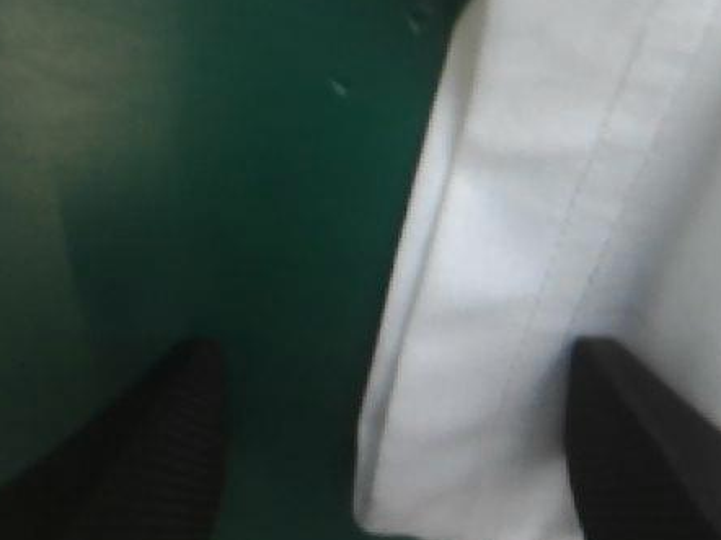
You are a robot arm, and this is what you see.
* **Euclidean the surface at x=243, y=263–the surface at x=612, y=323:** 54 millimeters
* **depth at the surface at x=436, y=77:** 102 millimeters
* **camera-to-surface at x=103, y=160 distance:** 109 millimeters
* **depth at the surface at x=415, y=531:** 135 millimeters
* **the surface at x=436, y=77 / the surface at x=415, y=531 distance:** 74 millimeters
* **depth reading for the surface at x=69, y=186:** 111 millimeters
